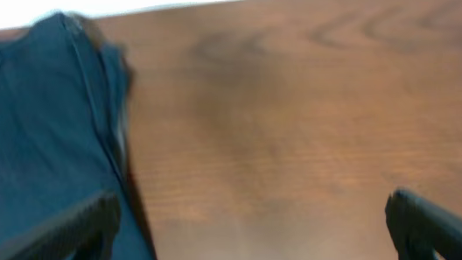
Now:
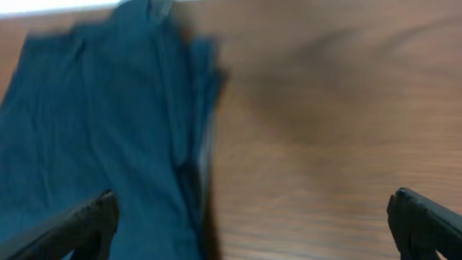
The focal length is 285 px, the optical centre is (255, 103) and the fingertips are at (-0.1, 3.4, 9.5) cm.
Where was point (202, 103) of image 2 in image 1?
[115, 90]
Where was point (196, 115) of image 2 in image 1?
[111, 99]
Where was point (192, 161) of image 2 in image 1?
[111, 132]
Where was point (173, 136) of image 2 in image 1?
[94, 113]
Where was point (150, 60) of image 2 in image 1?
[69, 62]
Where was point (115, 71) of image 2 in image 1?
[38, 74]
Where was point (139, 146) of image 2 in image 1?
[66, 125]
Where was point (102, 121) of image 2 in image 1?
[30, 112]
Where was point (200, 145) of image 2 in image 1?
[117, 121]
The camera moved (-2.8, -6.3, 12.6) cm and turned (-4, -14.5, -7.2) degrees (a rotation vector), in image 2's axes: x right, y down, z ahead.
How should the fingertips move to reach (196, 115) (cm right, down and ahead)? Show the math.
Match in image 1: (111, 99)
Lens distortion: small
Corrected for the turn = (111, 99) rotated by (4, 14.5, 7.2) degrees = (195, 68)
Disparity in y = 68 - 115 = -47 px
Pixels from centre = 68 - 103 = -35 px
Depth = (focal length · move down - pixels from centre · move ahead) / disparity = (285 · (-6.3) - (-35) · 12.6) / (-47) = (-1795.5 - (-441)) / (-47) = -1354.5 / (-47) = 28.8 cm
Right of the camera = (x - centre x) · depth / focal length = (196 - 255) · 28.8 / 285 = -6.0 cm
Down from the camera = (y - centre y) · depth / focal length = (115 - 103) · 28.8 / 285 = 1.2 cm
From the fingertips = (right, down, depth) - fingertips = (-6.0, 1.2, 28.8) - (-0.1, 3.4, 9.5) = (-5.9, -2.2, 19.3) cm
Would the fingertips close on that exact spot? no
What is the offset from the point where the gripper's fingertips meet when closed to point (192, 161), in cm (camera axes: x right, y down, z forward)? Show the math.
Match in image 1: (111, 132)
Lens distortion: small
Corrected for the turn = (111, 132) rotated by (4, 14.5, 7.2) degrees = (192, 98)
Disparity in y = 98 - 161 = -63 px
Pixels from centre = 98 - 103 = -5 px
Depth = (focal length · move down - pixels from centre · move ahead) / disparity = (285 · (-6.3) - (-5) · 12.6) / (-63) = (-1795.5 - (-63)) / (-63) = -1732.5 / (-63) = 27.5 cm
Right of the camera = (x - centre x) · depth / focal length = (192 - 255) · 27.5 / 285 = -6.1 cm
Down from the camera = (y - centre y) · depth / focal length = (161 - 103) · 27.5 / 285 = 5.6 cm
From the fingertips = (right, down, depth) - fingertips = (-6.1, 5.6, 27.5) - (-0.1, 3.4, 9.5) = (-6.0, 2.2, 18.0) cm
Would the fingertips close on that exact spot? no
